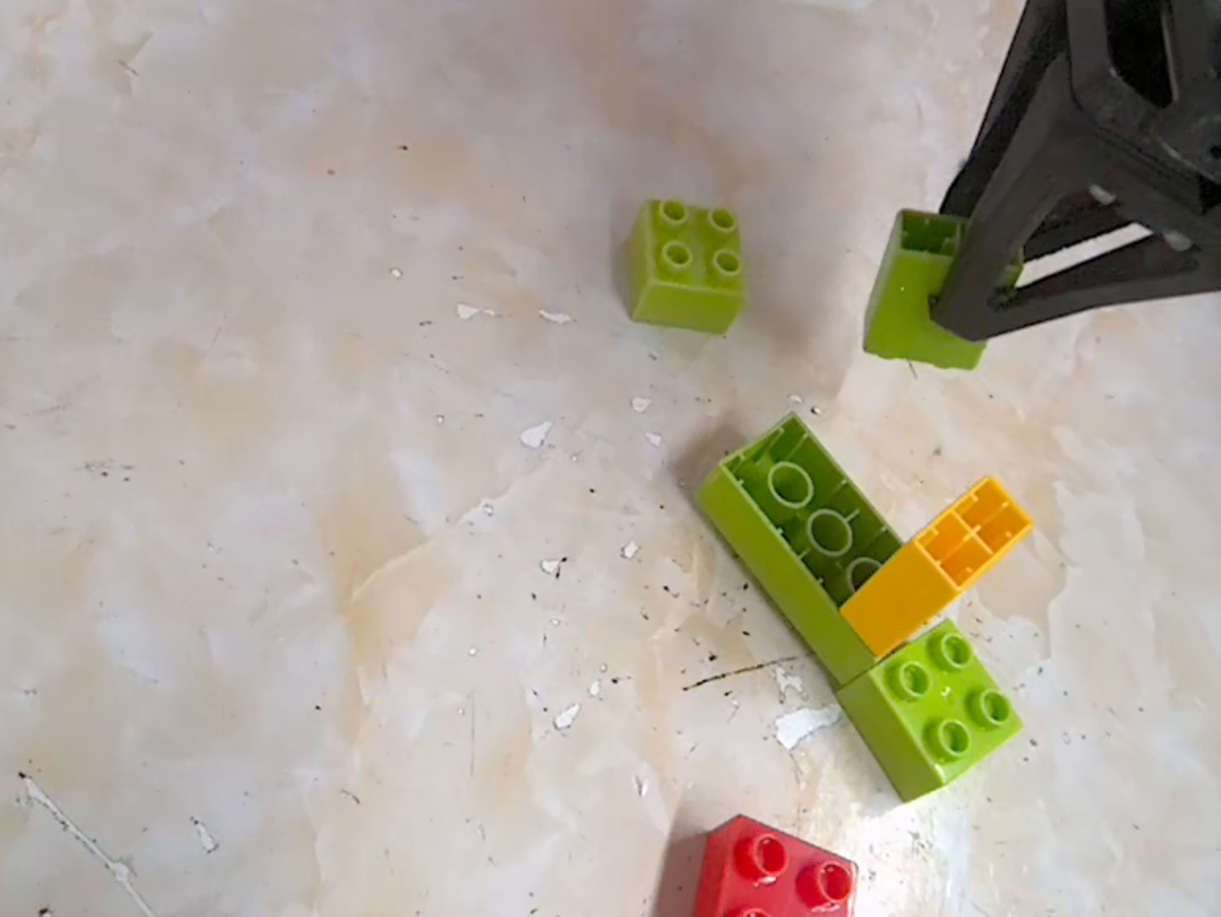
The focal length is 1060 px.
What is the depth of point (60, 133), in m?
0.315
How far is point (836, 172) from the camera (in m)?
0.386
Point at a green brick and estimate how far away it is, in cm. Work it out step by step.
Position in the image: (783, 502)
Opposite edges: (764, 589), (871, 506)
Apparent size = sqrt((871 - 764)^2 + (589 - 506)^2) = 135 px
Physical size ≈ 3.6 cm
Depth = focal length * physical size / apparent size = 1060 * 3.6 / 135 = 28.3 cm
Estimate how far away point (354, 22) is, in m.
0.364
